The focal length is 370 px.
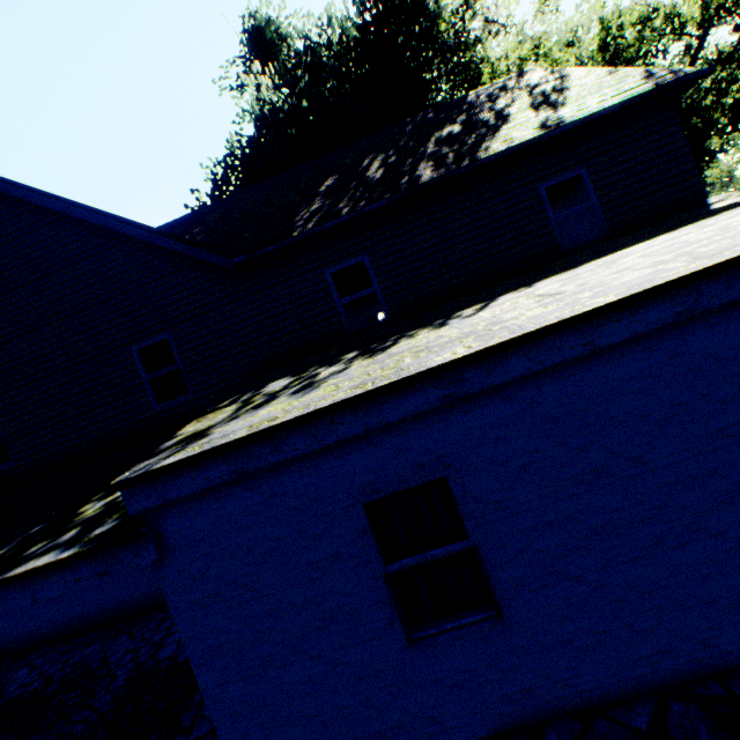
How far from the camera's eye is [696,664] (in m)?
3.31

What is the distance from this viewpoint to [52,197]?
8.36 meters

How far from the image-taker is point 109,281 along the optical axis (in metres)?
8.85

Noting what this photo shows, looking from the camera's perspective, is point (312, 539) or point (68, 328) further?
point (68, 328)

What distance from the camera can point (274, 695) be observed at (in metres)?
3.63

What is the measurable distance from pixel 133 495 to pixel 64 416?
24.8 ft

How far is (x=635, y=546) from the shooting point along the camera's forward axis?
130 inches

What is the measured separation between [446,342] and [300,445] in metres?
1.84

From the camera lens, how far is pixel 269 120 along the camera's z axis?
15727 mm

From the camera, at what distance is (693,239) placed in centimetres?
426

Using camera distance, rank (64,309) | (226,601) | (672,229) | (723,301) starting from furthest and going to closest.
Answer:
(64,309)
(672,229)
(226,601)
(723,301)

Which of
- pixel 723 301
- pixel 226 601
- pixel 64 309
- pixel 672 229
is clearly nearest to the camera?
pixel 723 301

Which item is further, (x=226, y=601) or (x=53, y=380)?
(x=53, y=380)

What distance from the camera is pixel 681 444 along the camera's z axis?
10.7ft

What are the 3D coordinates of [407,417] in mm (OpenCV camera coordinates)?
(348, 445, 3428)

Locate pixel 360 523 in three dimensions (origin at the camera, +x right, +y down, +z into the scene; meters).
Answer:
(-0.09, 1.44, 3.49)

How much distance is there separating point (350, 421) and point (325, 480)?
63 cm

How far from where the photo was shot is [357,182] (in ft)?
31.5

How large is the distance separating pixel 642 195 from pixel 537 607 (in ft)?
28.0

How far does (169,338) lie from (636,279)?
8996 millimetres

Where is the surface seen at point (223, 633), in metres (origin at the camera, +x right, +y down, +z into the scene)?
(-1.44, 2.59, 3.65)

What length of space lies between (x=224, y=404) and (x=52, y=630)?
918 cm

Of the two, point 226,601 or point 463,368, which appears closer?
point 463,368
